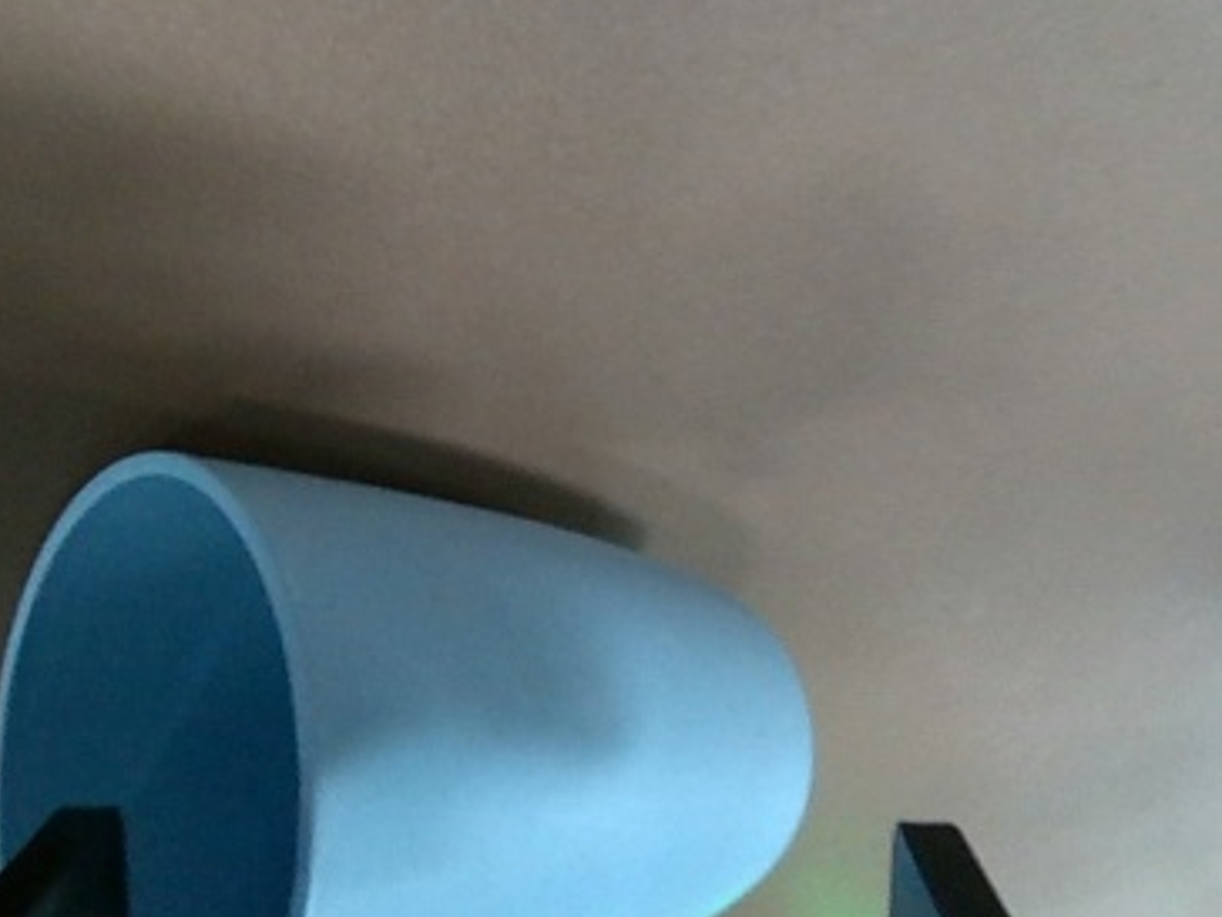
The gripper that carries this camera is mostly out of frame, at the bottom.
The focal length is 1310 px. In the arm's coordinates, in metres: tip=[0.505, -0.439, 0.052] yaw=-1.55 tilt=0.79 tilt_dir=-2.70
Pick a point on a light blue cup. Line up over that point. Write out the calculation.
Light blue cup: at (387, 801)
Spot straight below the gripper: (509, 892)
Offset right in the image: about -0.011 m
Offset up in the image: about 0.037 m
Image right, in the arm's axes = (cos(yaw), sin(yaw)) = (cos(-1.55), sin(-1.55)) = (0.021, -1.000)
Image up, in the arm's axes = (-sin(yaw), cos(yaw)) = (1.000, 0.021)
Move = offset right * image right + offset up * image up = -0.011 * (0.021, -1.000) + 0.037 * (1.000, 0.021) = (0.037, 0.012) m
Target = tip + move = (0.505, -0.439) + (0.037, 0.012) = (0.542, -0.427) m
Length of the move = sqrt(0.037^2 + 0.012^2) = 0.039 m
Lined up before the move (within 0.02 m)? 0.039 >= 0.02, so no
